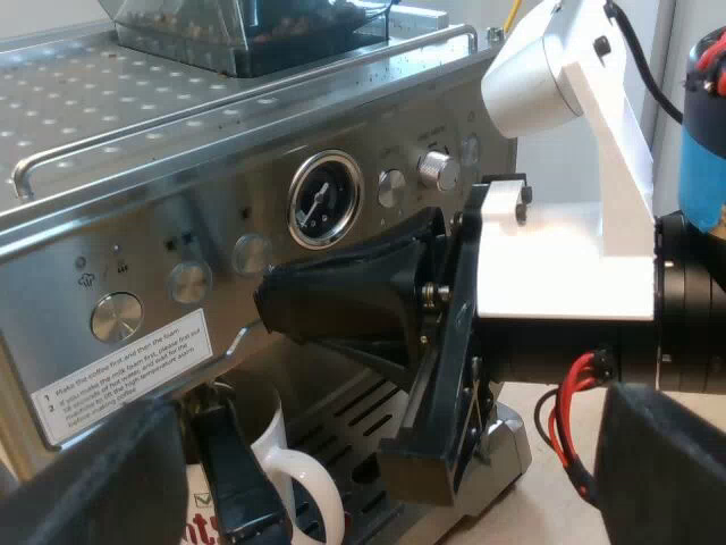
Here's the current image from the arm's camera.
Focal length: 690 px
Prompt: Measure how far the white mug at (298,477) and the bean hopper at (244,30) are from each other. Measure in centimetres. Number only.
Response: 22

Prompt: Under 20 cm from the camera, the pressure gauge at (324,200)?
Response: no

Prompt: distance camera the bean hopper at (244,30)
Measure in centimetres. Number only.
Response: 32

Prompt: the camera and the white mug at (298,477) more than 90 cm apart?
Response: no

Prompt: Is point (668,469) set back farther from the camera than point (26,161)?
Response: no

